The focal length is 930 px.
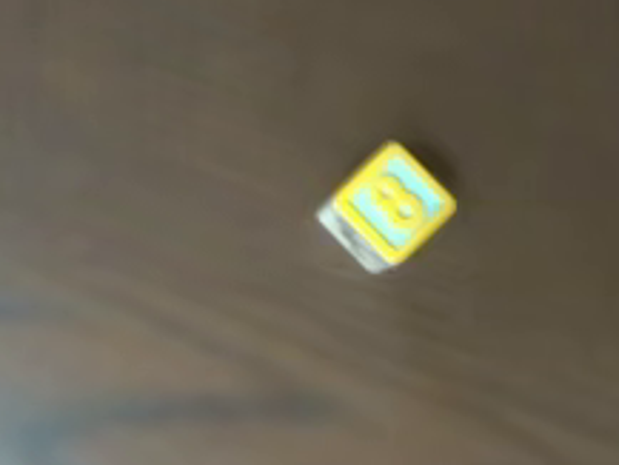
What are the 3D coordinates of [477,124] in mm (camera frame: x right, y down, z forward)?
(57, -38, 357)

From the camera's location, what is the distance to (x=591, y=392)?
13.73 inches

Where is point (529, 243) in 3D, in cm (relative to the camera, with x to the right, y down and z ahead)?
(7.5, 0.5, 35.3)

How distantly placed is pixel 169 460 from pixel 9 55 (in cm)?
15.9

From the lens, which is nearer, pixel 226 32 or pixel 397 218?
pixel 397 218

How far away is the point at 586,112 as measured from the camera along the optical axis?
363 mm

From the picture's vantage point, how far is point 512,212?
1.161 feet

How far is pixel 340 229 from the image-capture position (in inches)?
12.82

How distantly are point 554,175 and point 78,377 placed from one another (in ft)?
0.605

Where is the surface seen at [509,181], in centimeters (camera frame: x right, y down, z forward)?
(6.8, -1.7, 35.5)

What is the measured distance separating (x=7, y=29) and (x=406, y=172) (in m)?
0.152

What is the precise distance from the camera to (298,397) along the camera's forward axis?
332 mm

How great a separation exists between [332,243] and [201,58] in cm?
8.3

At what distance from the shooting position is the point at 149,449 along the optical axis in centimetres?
32.0

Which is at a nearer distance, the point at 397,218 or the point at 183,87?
the point at 397,218

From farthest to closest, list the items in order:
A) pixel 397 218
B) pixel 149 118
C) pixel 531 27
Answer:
pixel 531 27 → pixel 149 118 → pixel 397 218

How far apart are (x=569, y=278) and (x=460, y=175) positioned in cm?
5.2

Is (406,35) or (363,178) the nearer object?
(363,178)

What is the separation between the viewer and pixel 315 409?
0.332 meters

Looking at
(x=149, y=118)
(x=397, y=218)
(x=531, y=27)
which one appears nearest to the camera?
(x=397, y=218)

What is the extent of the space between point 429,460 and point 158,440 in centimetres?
9.5

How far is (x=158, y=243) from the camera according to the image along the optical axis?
332mm

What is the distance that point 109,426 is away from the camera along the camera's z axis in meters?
0.319
